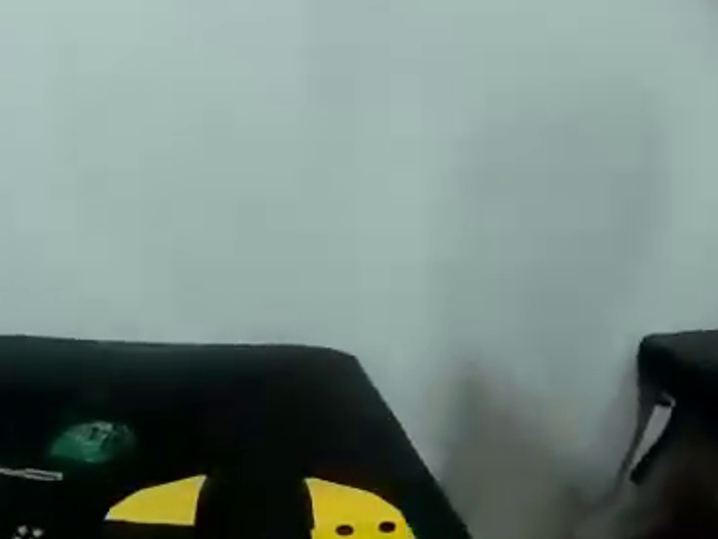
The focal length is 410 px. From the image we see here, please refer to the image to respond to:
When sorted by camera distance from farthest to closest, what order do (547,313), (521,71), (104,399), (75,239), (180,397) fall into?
1. (547,313)
2. (521,71)
3. (75,239)
4. (180,397)
5. (104,399)

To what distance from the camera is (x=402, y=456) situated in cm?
31.3

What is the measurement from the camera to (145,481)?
0.653 ft

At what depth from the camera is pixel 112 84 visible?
0.43 meters

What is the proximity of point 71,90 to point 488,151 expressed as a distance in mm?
592

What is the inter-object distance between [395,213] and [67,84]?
483 millimetres

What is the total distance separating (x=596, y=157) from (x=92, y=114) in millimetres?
794

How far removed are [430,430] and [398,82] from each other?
1.740 ft

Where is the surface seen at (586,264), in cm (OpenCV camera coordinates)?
(41.6, -1.4, 66.7)

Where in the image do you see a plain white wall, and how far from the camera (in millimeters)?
(285, 98), 494 millimeters

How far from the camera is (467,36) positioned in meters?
0.54

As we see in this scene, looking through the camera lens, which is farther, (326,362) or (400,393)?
(400,393)

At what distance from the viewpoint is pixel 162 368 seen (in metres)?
0.40

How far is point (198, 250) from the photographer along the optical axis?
499mm

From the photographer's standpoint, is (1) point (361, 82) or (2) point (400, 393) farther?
(2) point (400, 393)

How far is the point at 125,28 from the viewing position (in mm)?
421

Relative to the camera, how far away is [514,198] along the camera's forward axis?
0.60 metres

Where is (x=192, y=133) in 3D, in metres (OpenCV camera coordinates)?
(-0.203, -0.176, 0.472)
